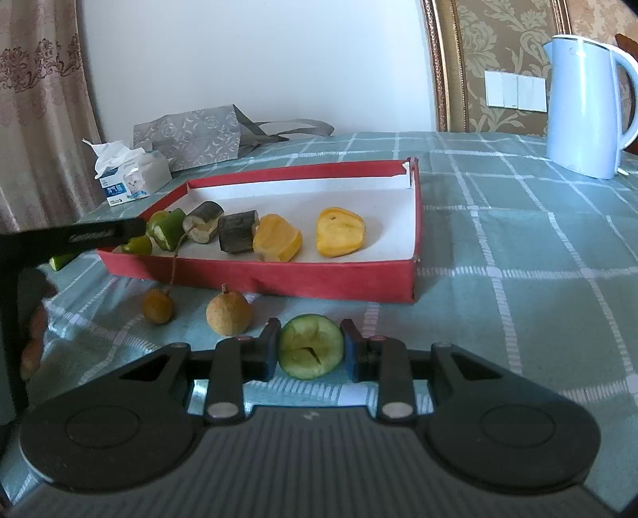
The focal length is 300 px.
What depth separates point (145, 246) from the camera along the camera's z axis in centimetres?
27.5

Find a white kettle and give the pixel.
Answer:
[586,108]

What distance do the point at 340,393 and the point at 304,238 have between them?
0.160 metres

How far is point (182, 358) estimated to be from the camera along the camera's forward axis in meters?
0.077

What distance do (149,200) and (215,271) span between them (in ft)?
1.245

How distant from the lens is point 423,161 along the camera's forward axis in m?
0.400

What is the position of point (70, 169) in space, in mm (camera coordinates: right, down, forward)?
(-920, -322, 820)

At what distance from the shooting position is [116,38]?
709mm

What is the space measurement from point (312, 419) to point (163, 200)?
0.381 m

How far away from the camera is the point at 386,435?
48 millimetres

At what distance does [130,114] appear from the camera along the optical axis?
0.889m

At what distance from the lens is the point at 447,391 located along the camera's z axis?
0.211ft

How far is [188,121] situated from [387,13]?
0.559 m

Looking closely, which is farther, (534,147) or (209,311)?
(534,147)

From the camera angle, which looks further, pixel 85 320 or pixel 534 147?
pixel 534 147

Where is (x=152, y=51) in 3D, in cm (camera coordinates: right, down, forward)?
(-54.7, -69.7, 73.1)

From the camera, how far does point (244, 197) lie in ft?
1.252

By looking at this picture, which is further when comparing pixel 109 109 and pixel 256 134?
pixel 109 109

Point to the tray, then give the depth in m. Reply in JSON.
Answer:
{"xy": [279, 275], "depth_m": 0.192}
